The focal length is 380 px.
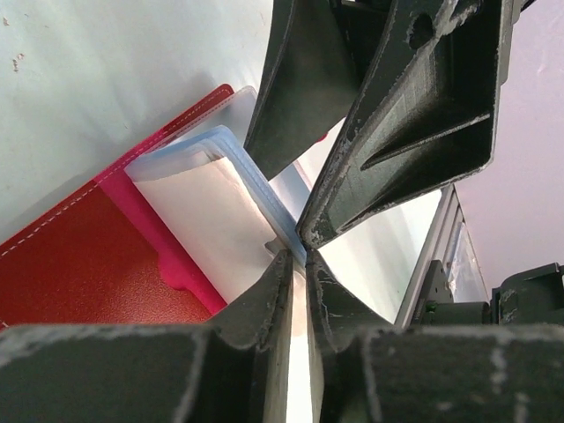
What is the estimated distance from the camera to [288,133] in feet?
0.576

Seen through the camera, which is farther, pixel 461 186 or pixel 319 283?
pixel 461 186

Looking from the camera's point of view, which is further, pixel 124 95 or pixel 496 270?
pixel 496 270

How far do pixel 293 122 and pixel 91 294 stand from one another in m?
0.110

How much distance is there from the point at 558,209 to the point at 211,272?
61.4 cm

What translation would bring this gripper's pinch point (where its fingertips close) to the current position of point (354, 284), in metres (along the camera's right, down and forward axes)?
(0.054, 0.042, 0.163)

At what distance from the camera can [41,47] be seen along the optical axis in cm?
15.3

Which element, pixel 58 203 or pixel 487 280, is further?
pixel 487 280

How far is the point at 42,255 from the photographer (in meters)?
0.138

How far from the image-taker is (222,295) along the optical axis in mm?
187

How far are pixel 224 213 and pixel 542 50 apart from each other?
0.548 meters

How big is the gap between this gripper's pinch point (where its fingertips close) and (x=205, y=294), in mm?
62

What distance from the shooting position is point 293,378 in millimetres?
232

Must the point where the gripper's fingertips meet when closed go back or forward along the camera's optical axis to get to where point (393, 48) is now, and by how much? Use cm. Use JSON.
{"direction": "back", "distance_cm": 3.7}

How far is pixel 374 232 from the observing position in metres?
0.360

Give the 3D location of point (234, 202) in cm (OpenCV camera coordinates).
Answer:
(-1.7, -0.3, 14.1)

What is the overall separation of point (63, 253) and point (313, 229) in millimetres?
93

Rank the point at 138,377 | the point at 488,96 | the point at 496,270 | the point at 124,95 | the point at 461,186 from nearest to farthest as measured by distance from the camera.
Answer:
the point at 138,377
the point at 488,96
the point at 124,95
the point at 461,186
the point at 496,270

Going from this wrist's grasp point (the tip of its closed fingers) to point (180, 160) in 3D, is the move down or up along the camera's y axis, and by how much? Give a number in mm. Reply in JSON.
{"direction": "up", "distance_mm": 37}

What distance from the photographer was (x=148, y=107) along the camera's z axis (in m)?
0.186

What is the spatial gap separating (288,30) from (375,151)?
0.063 metres

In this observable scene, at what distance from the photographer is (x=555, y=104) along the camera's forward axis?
1.663ft

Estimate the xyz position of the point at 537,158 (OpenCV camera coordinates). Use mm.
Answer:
(388, -81, 552)

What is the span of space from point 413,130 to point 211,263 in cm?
10.1

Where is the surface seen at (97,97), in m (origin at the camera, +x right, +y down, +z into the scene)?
(-0.080, -0.049, 0.167)

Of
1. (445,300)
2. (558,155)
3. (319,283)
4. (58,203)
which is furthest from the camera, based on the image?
(558,155)

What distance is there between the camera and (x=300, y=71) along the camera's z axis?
0.535 feet
